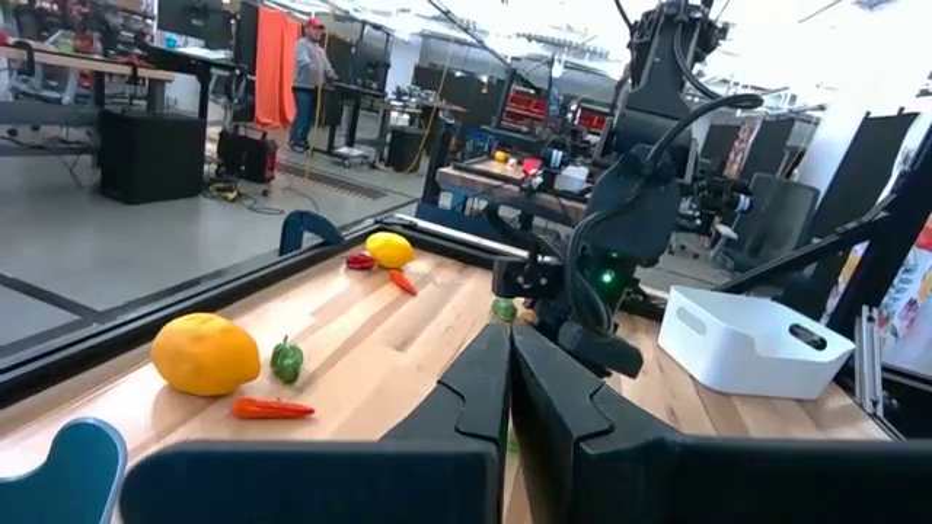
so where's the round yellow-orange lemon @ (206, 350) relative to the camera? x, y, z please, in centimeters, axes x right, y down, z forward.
(-18.6, 5.9, 33.1)
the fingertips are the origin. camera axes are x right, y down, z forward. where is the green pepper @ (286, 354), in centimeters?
(-16.1, 5.4, 28.0)
